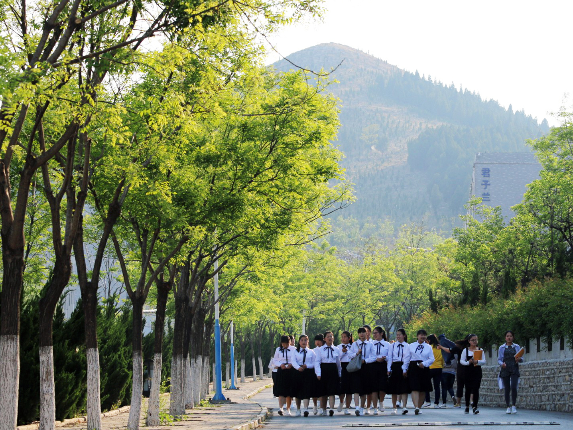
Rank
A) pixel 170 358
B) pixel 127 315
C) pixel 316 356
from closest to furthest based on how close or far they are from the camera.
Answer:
pixel 316 356 → pixel 127 315 → pixel 170 358

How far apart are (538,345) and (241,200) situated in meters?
10.7

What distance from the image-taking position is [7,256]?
36.4 ft

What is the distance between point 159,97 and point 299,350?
367 inches

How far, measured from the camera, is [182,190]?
15885mm

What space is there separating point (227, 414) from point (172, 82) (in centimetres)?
1093

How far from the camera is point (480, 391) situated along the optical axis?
26.9m

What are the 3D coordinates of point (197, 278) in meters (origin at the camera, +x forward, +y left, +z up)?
(22.71, 2.60, -1.86)

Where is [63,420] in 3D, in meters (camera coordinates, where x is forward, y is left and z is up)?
(18.77, 5.40, -4.97)

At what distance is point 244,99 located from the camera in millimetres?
16976

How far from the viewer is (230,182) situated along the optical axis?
1675 centimetres

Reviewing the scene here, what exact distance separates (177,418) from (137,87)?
8.78 meters

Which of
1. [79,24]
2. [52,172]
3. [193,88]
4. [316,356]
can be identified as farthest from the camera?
[316,356]

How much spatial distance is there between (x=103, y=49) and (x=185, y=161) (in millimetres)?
4467

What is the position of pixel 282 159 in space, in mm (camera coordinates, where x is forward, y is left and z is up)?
(17594, 82, 1258)

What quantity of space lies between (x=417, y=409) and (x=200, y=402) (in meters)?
11.7

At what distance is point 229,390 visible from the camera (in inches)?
1746

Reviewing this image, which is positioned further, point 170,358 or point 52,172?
point 170,358

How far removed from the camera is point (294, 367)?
775 inches

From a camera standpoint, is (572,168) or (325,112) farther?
(572,168)

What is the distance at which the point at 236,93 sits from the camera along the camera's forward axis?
17.4 m

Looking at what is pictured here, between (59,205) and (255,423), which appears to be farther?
(255,423)

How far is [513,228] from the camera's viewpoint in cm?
4063
